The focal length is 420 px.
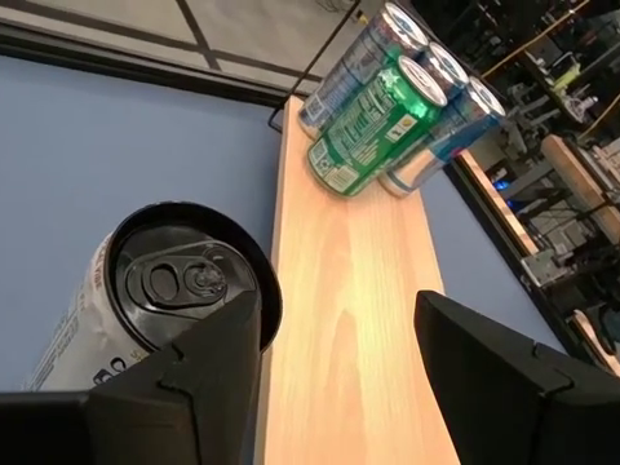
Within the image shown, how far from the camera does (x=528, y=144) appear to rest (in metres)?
2.976

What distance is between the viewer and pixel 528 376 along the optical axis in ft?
0.206

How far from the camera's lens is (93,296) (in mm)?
103

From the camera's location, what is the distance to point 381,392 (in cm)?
28.8

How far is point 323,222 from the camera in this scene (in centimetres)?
35.8

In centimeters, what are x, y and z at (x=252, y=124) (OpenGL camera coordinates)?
(-6.4, 11.9, -46.3)

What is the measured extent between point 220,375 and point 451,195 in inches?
28.34

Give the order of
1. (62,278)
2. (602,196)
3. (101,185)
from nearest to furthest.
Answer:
(62,278) → (101,185) → (602,196)

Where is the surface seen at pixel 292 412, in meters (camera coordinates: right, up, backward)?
(-0.010, -0.101, -0.234)

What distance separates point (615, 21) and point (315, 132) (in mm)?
3521

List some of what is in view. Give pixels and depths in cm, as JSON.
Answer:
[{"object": "upright silver can", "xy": [147, 310], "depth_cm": 10.7}]

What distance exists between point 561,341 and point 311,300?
0.544m

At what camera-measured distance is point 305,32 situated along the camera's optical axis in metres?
2.745

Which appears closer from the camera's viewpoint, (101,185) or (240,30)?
(101,185)

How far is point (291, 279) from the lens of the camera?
29.6cm

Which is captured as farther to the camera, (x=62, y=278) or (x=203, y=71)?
(x=203, y=71)

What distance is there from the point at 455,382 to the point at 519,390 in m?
0.021

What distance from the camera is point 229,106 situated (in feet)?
1.498
